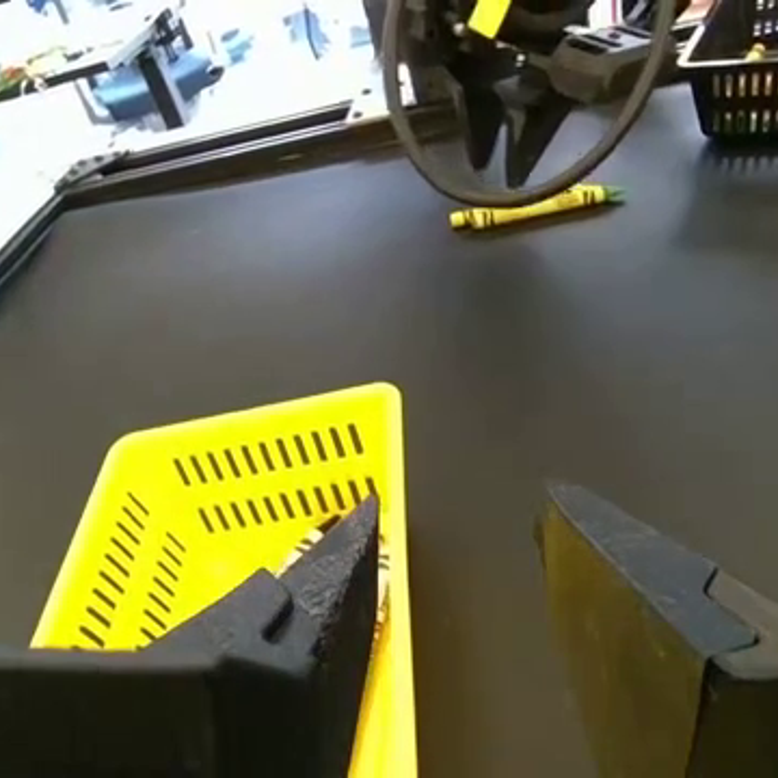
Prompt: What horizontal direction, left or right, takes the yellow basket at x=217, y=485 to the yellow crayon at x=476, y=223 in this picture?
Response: Right.

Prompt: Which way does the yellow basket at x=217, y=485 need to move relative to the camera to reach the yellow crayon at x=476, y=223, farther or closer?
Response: Farther.

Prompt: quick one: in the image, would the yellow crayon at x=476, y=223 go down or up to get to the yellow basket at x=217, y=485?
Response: Down.

